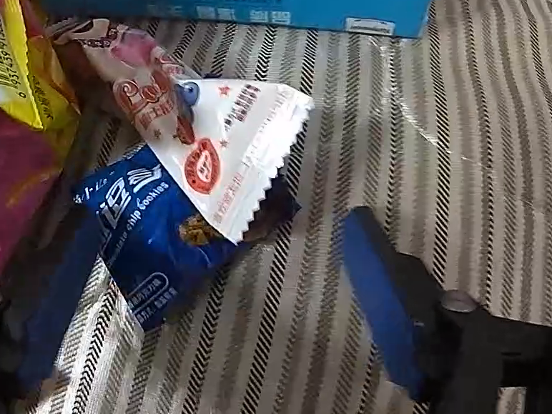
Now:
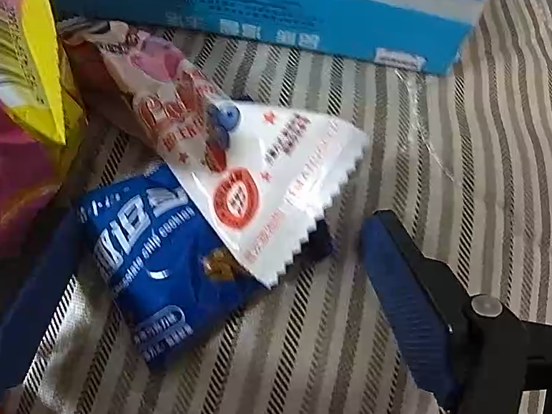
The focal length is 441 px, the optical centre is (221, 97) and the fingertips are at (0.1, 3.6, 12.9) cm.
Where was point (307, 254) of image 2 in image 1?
[277, 214]
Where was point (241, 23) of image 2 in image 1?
[216, 8]
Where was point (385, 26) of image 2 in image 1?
out of view
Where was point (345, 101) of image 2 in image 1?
[318, 71]
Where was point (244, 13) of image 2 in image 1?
out of view
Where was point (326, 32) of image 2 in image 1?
[294, 7]
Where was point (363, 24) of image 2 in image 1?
out of view
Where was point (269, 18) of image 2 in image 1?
[240, 0]
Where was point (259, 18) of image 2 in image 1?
[231, 2]
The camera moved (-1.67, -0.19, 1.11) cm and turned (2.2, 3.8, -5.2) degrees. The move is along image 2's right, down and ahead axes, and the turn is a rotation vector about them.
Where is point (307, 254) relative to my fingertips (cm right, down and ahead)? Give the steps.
Match in image 1: (277, 214)
Lens distortion: small
With the camera's turn undone = (277, 214) rotated by (-2.2, -3.8, 5.2) degrees = (236, 235)
Parallax in x = 236 - 307 = -71 px
Pixels from centre = 236 - 221 = 15 px
Depth = (focal length · move right - pixels from centre · move ahead) / parallax = (441 · (-1.67) - 15 · 1.11) / (-71) = (-736.47 - 16.65) / (-71) = -753.12 / (-71) = 10.6 cm
Right of the camera ≈ 2.2 cm
Down from the camera ≈ 4.0 cm
Offset = (right, down, depth) - fingertips = (2.2, 4.0, 10.6) - (0.1, 3.6, 12.9) = (2.1, 0.4, -2.3) cm
Would closing now pinch that exact spot? maybe
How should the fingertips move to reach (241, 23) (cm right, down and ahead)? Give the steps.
Match in image 1: (216, 8)
Lens distortion: small
With the camera's turn undone = (216, 8) rotated by (-2.2, -3.8, 5.2) degrees = (194, 24)
Parallax in x = 194 - 241 = -47 px
Pixels from centre = 194 - 221 = -27 px
Depth = (focal length · move right - pixels from centre · move ahead) / parallax = (441 · (-1.67) - (-27) · 1.11) / (-47) = (-736.47 - (-29.97)) / (-47) = -706.5 / (-47) = 15.0 cm
Right of the camera = (x - centre x) · depth / focal length = (241 - 221) · 15.0 / 441 = 0.7 cm
Down from the camera = (y - centre y) · depth / focal length = (23 - 97) · 15.0 / 441 = -2.5 cm
Offset = (right, down, depth) - fingertips = (0.7, -2.5, 15.0) - (0.1, 3.6, 12.9) = (0.6, -6.1, 2.1) cm
Would closing now pinch that exact spot? no
